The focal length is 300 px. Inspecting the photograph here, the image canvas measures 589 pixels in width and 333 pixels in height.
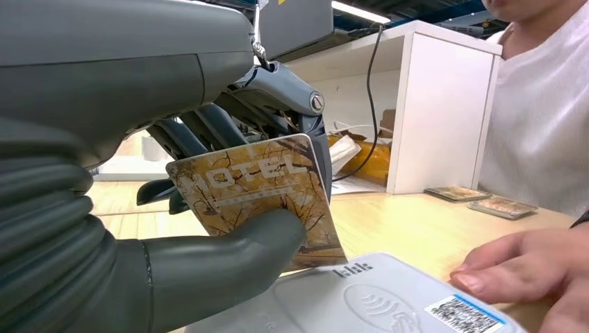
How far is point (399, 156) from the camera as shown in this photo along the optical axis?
1.417 ft
